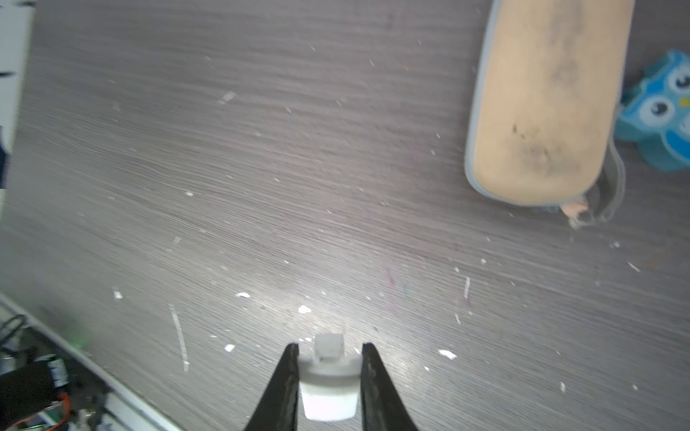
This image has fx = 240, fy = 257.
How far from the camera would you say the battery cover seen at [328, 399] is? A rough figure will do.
9 cm
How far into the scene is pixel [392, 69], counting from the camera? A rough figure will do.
23 cm
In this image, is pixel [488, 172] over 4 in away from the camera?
Yes
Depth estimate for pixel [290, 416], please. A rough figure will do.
7 cm
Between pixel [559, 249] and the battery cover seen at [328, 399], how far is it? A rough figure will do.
21 cm
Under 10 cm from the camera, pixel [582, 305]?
No
